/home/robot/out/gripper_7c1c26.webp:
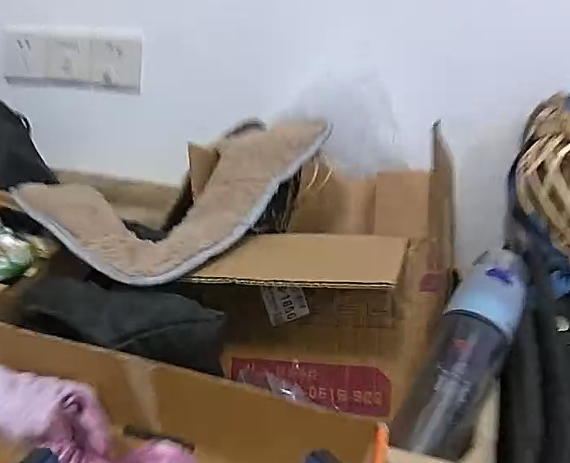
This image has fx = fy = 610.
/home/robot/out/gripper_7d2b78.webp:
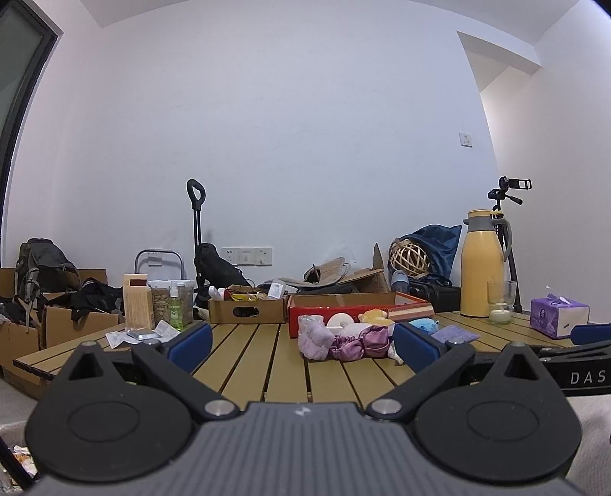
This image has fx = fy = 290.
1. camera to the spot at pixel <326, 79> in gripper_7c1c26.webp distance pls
32.5 inches
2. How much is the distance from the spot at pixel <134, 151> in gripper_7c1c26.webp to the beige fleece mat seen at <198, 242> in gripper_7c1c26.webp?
19.0 inches
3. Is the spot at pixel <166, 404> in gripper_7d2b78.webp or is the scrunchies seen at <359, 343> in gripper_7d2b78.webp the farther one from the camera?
the scrunchies seen at <359, 343> in gripper_7d2b78.webp
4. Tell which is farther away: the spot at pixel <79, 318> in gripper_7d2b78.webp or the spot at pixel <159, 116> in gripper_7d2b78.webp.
the spot at pixel <159, 116> in gripper_7d2b78.webp
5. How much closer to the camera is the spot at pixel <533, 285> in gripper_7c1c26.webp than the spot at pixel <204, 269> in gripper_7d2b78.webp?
20.8 inches
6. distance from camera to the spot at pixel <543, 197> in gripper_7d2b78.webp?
68.7 inches
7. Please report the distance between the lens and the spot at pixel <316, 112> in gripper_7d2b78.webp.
55.6 inches
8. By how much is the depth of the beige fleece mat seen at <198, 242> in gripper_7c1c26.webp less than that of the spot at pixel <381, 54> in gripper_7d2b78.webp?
35.6 inches
